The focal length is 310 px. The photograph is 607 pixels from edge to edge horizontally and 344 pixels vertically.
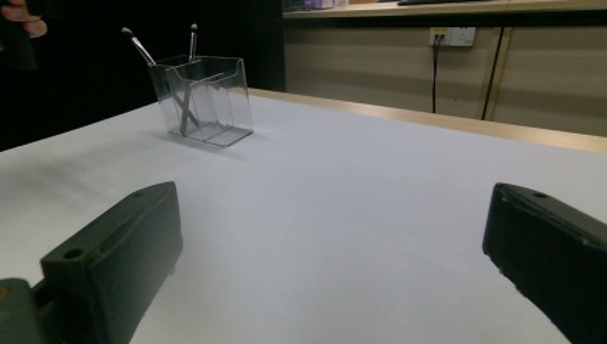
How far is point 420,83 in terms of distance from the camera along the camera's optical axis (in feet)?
4.706

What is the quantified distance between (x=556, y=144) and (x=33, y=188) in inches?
24.45

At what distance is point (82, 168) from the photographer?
383 millimetres

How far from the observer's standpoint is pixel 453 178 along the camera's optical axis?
0.989ft

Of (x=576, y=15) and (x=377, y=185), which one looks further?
(x=576, y=15)

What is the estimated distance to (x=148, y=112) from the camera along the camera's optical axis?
1.836 ft

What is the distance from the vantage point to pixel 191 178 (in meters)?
0.341

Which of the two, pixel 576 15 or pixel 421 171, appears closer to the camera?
pixel 421 171

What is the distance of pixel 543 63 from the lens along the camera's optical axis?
46.55 inches

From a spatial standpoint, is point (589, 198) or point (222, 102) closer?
point (589, 198)

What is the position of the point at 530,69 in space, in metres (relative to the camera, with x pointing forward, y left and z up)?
(1.212, -0.894, 0.401)

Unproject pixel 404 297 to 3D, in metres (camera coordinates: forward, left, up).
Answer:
(0.193, -0.063, -0.078)

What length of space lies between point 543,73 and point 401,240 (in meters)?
1.356

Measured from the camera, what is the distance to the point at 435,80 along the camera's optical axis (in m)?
1.397

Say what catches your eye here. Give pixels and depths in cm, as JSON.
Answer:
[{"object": "organizer", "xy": [208, 101], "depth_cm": 37.4}]

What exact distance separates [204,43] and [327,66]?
2.543 ft

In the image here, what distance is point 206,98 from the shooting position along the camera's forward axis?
374 millimetres

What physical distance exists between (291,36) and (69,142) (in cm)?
143.8
